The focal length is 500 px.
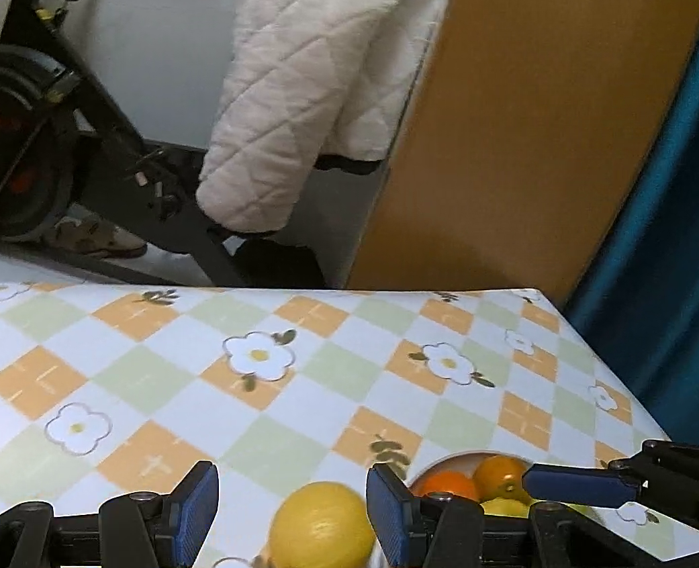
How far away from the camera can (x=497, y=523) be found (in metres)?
0.09

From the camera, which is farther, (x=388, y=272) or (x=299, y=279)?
(x=299, y=279)

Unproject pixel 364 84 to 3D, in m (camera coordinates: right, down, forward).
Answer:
(0.030, -0.311, 0.738)

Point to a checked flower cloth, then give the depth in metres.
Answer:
(99,385), 0.308 metres

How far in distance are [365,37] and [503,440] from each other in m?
0.57

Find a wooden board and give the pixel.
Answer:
[536,103]

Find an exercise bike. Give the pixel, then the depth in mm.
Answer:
[33,158], 940 mm

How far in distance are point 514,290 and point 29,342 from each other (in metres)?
0.58

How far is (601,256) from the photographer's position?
0.65m

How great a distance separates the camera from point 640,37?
1.634 ft

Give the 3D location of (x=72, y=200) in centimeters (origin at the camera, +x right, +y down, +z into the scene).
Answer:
(-64.8, -21.9, 105.3)

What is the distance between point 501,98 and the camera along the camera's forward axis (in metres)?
0.57

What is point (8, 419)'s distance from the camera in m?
0.26

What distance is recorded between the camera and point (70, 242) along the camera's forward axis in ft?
3.88

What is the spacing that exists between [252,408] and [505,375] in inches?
10.25

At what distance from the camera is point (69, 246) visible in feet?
3.87

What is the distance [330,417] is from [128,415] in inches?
5.71

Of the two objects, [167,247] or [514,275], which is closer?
[514,275]

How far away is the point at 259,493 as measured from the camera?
0.28 metres

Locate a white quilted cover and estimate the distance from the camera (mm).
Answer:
[315,96], 694 mm

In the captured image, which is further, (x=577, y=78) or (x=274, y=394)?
(x=577, y=78)
